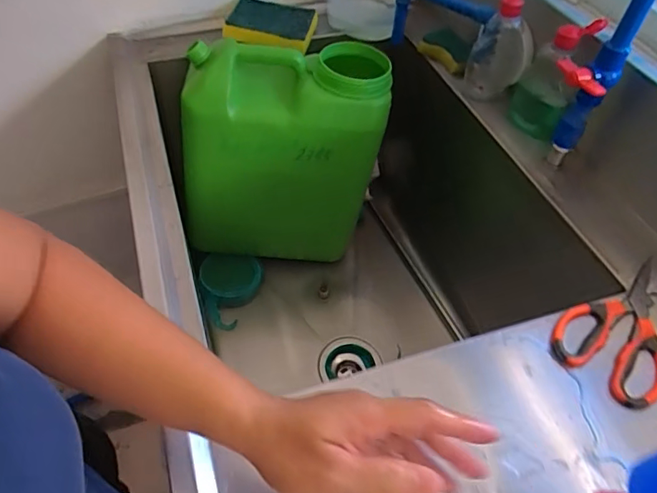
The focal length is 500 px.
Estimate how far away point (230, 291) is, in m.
0.95
